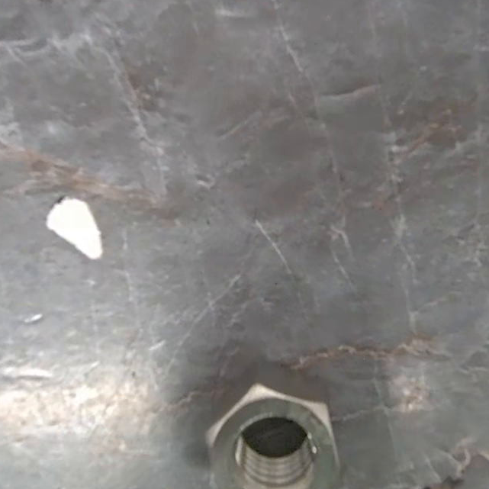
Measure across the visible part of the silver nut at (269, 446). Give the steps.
Actual size ≈ 2.5 cm
Opposite edges: (210, 458), (333, 434)
Size in the image = sqrt((333 - 210)^2 + (458 - 434)^2) = 125 px
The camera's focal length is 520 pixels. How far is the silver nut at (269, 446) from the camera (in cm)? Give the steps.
Depth = focal length * actual size / size in the image = 520 * 2.5 / 125 = 10.4 cm
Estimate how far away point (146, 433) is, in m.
0.110
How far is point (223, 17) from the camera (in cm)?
9.6
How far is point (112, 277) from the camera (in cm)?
10.4
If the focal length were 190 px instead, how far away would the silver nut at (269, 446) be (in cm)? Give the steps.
Depth = focal length * actual size / size in the image = 190 * 2.5 / 125 = 3.8 cm
